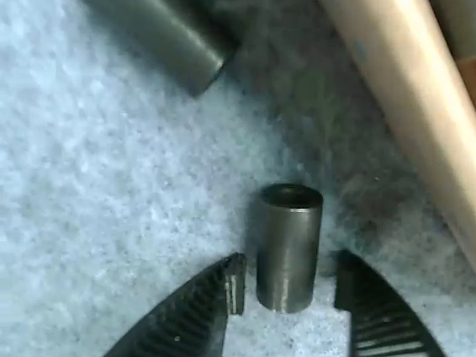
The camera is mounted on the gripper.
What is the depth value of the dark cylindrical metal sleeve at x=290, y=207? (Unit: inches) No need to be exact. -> 4 in
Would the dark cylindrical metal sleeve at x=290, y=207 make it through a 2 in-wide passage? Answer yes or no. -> Yes
